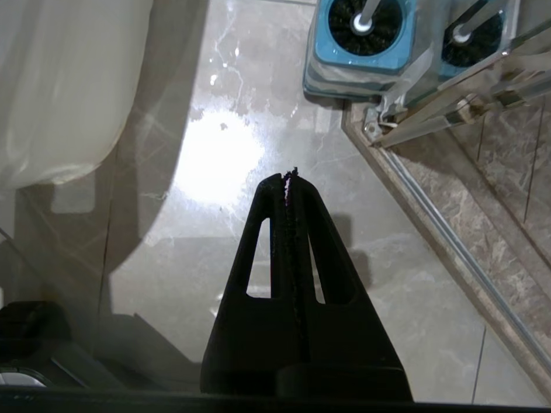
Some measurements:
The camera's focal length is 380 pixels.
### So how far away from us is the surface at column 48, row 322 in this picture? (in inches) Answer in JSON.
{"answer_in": 20.8}

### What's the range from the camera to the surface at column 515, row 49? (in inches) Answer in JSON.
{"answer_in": 9.2}

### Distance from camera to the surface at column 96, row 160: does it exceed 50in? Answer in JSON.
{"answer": false}

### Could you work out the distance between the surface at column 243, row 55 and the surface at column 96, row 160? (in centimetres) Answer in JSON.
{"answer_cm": 27.0}

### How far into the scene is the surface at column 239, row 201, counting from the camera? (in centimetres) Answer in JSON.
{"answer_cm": 57.3}

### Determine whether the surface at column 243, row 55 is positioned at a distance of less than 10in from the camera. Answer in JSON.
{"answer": false}

